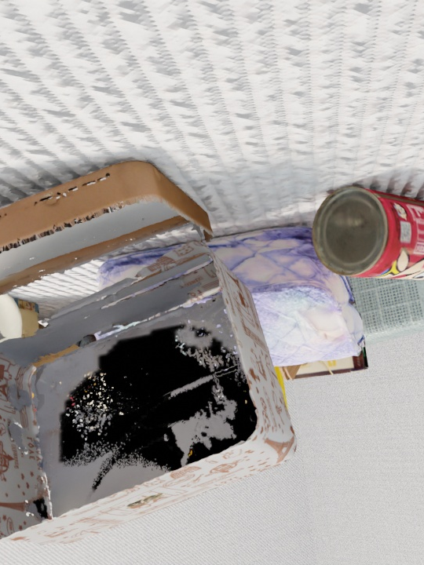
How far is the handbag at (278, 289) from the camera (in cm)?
56.2
